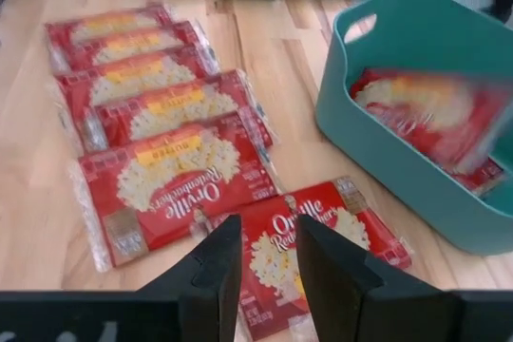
Gripper needs to face the red popcorn bag at (x=448, y=110). What's the shift across and up/down in millimeters? Tell me briefly.
Answer: Just 197 mm to the right and 6 mm up.
Which vertical way does the arm shift, in its camera's picture, to aim straight at the basket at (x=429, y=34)? Tell me briefly.
Answer: Direction: up.
How far in front of the end effector tip, along its axis, is the red popcorn bag at (x=448, y=110) in millimeters? Answer in a sentence.
Answer: I'd say 215 mm.
I need to line up with the basket. How far sideways in millimeters? Answer in a sentence.
Answer: That's 209 mm to the right.
